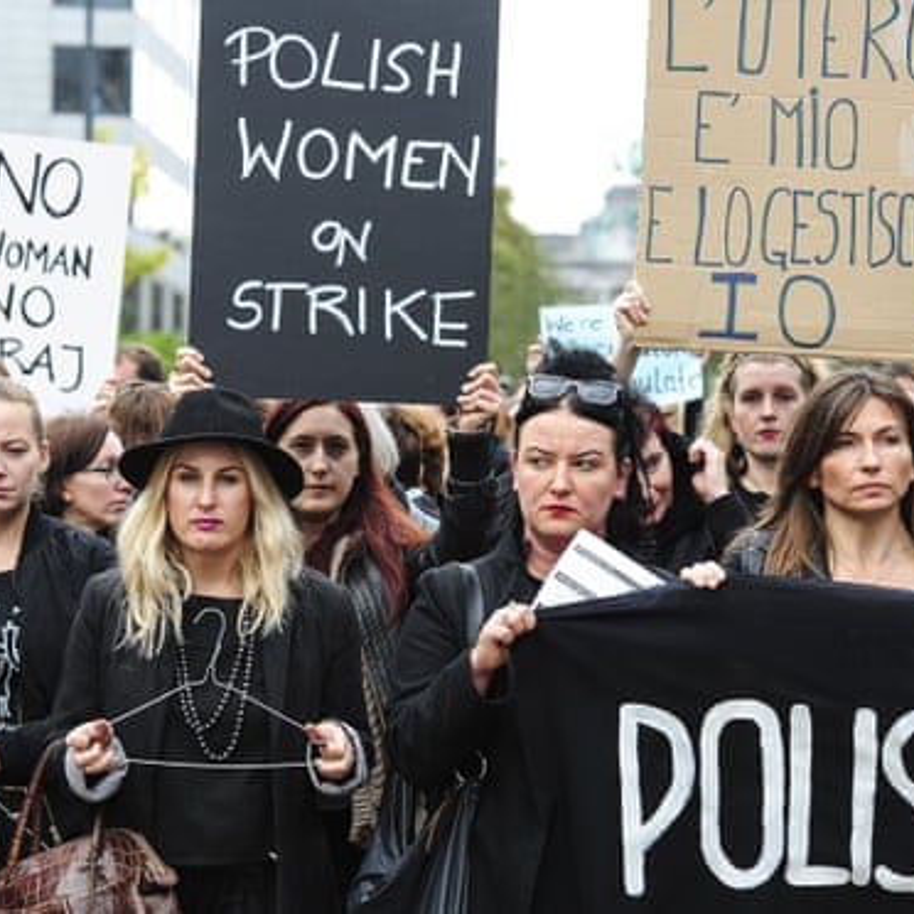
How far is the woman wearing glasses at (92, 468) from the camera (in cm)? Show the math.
Edge pixels: (96, 413), (96, 534)
Actual span ≈ 36.7 cm
Span in the image = 534 - 413 = 121 px
Focal length ≈ 2240 px
Distance from the camera = focal length * actual span / span in the image = 2240 * 36.7 / 121 = 679.4 cm
